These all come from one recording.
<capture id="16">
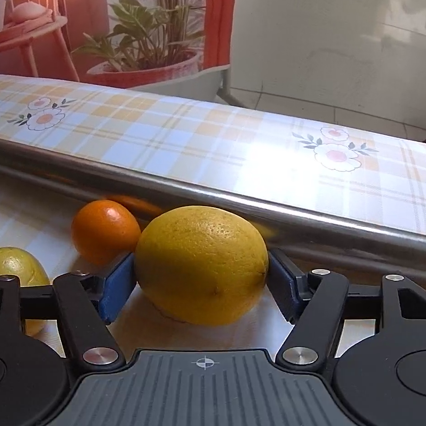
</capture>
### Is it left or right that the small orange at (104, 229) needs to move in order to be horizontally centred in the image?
right

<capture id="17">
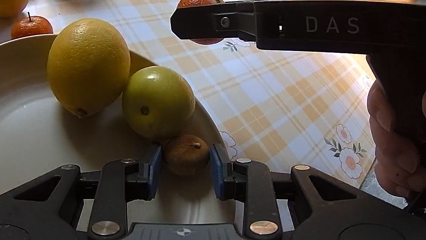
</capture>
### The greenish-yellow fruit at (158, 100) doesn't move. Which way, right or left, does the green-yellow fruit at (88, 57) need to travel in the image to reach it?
right

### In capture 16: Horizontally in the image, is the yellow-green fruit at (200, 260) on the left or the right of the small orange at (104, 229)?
right

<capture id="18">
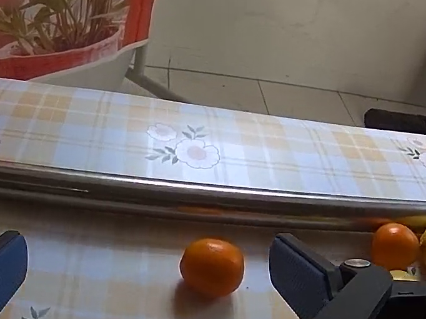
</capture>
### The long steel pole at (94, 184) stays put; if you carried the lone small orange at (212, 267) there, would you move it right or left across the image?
left

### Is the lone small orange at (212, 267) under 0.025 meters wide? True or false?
false

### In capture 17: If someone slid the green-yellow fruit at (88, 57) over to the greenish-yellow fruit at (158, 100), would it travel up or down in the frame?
down

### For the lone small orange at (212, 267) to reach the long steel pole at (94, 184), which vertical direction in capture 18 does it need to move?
up

